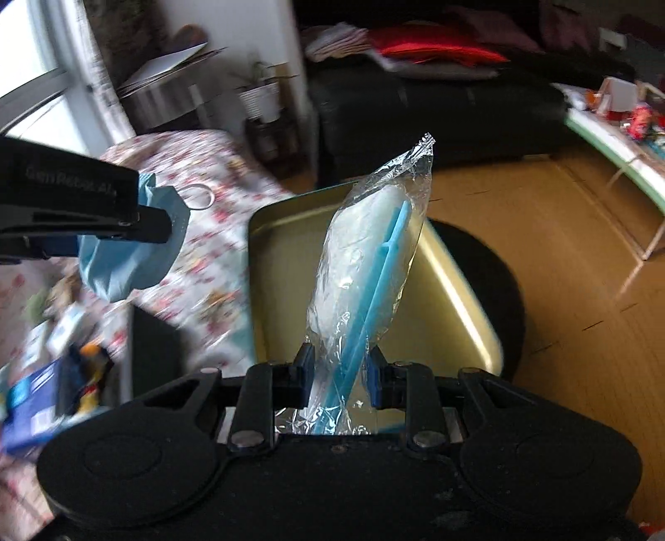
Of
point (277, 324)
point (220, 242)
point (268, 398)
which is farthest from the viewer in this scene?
point (220, 242)

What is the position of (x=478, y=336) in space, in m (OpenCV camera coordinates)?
(0.122, 0.055, 0.253)

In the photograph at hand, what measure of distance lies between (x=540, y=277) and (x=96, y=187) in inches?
34.30

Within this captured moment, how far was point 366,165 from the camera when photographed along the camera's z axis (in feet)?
3.171

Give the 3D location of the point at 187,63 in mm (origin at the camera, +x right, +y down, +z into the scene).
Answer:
(-434, -595, 650)

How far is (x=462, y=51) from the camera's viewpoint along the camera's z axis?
2.255 feet

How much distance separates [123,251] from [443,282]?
10.74 inches

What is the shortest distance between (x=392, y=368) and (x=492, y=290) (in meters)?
0.333

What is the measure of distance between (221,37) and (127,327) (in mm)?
1081

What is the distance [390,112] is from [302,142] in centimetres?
42.1

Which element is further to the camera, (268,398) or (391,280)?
(391,280)

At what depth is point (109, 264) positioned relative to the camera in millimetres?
128

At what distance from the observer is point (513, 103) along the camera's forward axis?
81.7 centimetres

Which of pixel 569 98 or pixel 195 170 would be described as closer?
pixel 195 170

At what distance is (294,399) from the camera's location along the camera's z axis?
92 mm

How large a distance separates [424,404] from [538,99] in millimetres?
1206

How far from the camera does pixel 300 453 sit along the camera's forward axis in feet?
0.174

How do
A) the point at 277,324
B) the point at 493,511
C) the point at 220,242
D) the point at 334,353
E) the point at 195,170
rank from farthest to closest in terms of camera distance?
the point at 195,170
the point at 220,242
the point at 277,324
the point at 334,353
the point at 493,511

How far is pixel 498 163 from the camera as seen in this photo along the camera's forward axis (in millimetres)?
1049

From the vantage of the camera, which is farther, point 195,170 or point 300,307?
point 195,170

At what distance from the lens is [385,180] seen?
150mm

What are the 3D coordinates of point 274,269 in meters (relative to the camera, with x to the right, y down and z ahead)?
(-0.073, -0.005, 0.339)

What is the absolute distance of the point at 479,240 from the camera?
0.438 meters
